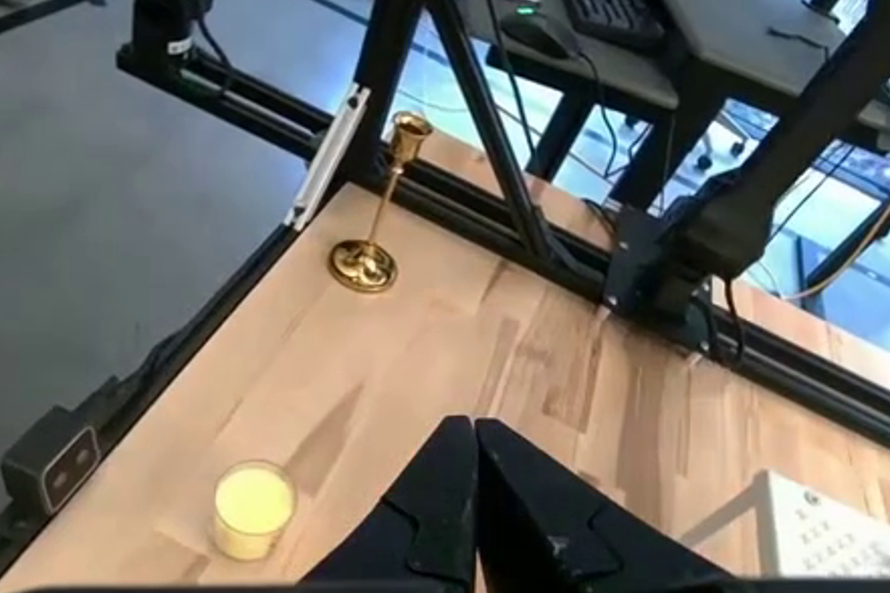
width check, the jarred candle vs 4 inches: is it wider Answer: No
Along the viewing direction, how far away is the jarred candle in inches? Say it as you would aloud. Answer: Sixteen inches
